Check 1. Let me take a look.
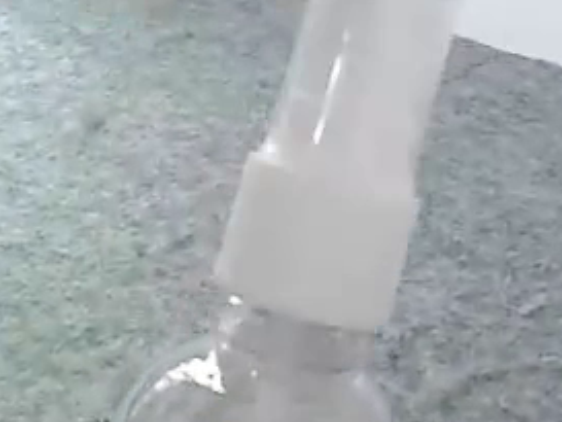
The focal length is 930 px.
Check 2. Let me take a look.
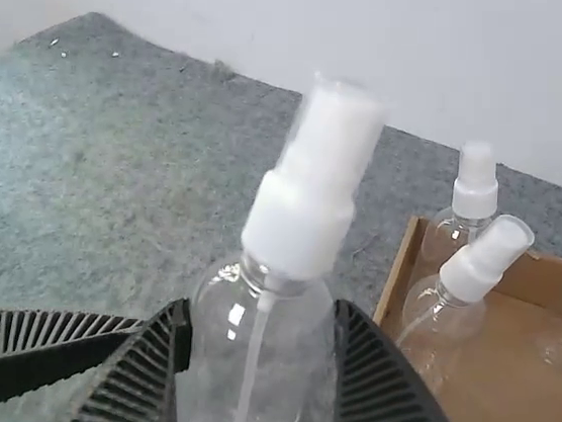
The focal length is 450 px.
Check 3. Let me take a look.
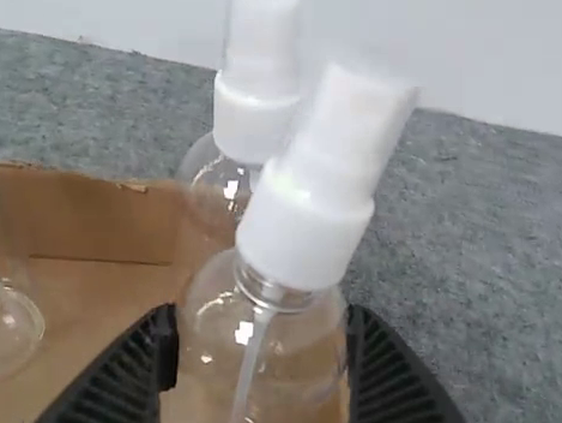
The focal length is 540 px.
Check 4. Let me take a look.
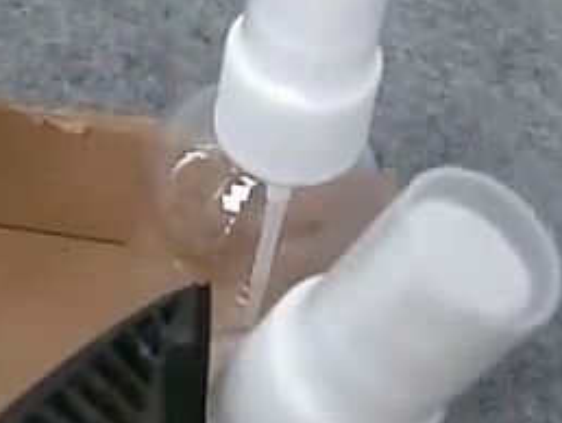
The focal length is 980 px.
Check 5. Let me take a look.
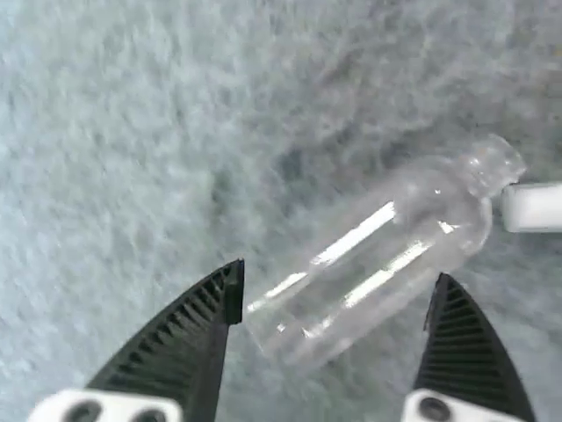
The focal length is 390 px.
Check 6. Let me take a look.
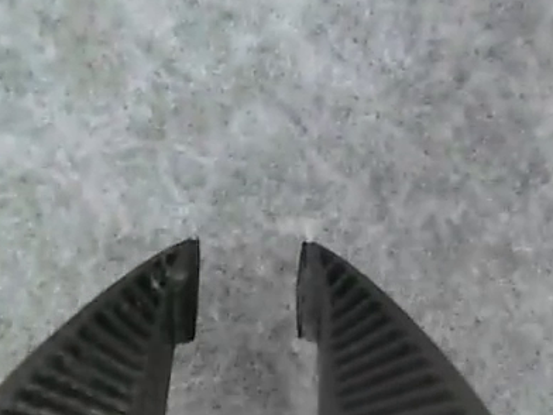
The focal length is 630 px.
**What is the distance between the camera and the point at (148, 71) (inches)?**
~5.4 in

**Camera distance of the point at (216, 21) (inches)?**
~5.5 in

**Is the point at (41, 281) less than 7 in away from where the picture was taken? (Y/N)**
Y

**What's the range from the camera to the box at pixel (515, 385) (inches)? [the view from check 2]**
~11.9 in

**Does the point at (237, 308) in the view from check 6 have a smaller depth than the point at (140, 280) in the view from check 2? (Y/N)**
Y

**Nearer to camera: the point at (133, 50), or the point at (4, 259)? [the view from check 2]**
the point at (4, 259)

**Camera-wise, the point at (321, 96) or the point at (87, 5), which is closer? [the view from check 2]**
the point at (321, 96)

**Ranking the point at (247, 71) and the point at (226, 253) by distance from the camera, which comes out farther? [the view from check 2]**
the point at (247, 71)

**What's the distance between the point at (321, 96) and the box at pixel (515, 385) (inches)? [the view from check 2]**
~11.2 in

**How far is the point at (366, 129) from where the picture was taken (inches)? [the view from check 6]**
~5.8 in

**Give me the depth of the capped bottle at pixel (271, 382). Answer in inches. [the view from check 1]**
~4.7 in

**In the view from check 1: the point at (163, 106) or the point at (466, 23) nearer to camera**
the point at (163, 106)

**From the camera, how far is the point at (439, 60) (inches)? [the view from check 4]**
~12.3 in

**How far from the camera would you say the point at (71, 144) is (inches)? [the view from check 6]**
~5.2 in

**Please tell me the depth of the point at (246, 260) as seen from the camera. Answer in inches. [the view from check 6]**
~5.5 in

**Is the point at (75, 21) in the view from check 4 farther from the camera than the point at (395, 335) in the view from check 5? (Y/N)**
Y

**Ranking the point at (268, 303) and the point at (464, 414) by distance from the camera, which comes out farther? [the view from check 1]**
the point at (464, 414)

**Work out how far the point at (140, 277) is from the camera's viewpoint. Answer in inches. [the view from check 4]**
~10.1 in

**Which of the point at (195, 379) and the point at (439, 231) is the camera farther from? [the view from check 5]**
the point at (439, 231)

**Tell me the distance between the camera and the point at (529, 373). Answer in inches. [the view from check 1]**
~12.5 in

